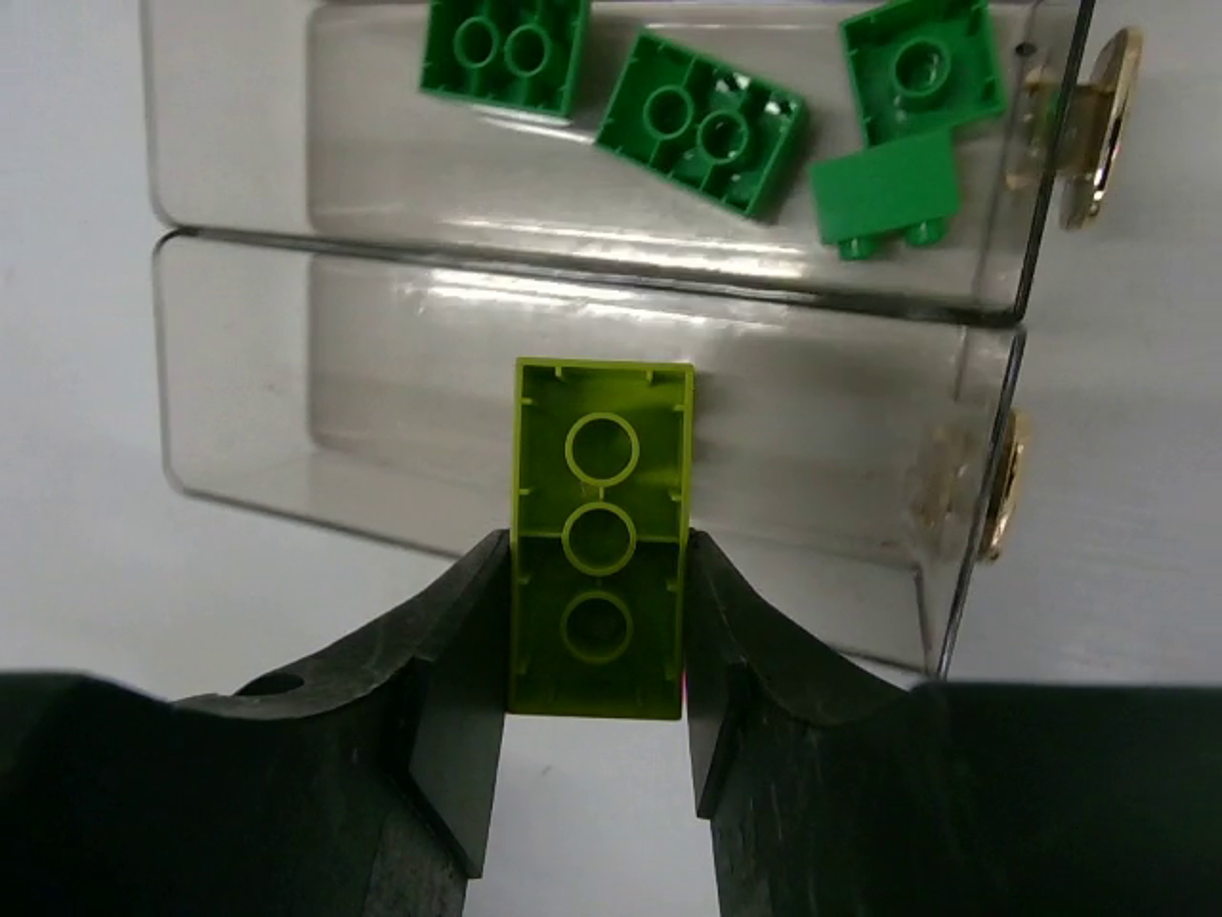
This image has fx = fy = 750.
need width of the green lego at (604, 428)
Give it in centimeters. About 3.1 cm
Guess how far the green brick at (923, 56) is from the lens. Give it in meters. About 0.175 m
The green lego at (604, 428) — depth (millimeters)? About 134 mm
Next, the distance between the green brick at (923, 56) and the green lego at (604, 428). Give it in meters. About 0.123 m
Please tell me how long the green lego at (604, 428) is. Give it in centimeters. About 6.2 cm
